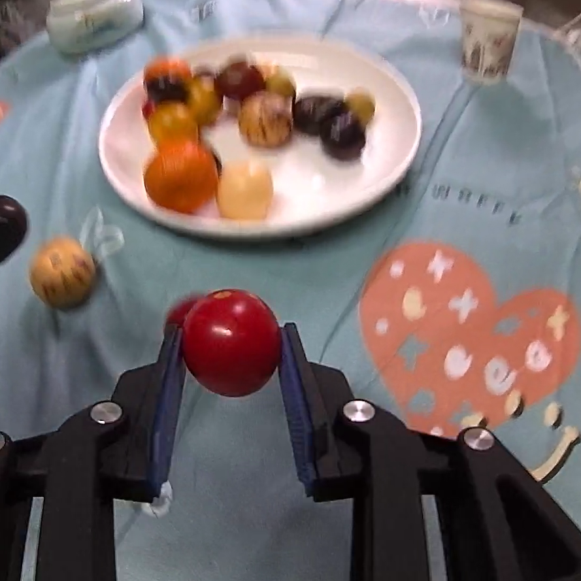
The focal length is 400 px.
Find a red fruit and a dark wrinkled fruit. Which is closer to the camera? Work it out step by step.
Red fruit: at (230, 340), depth ~ 10.5 cm
Dark wrinkled fruit: at (313, 110), depth ~ 29.1 cm
Depths: 10.5 < 29.1
Closer: red fruit
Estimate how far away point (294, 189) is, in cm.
27.9
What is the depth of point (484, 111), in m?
0.311
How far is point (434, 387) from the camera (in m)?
0.188
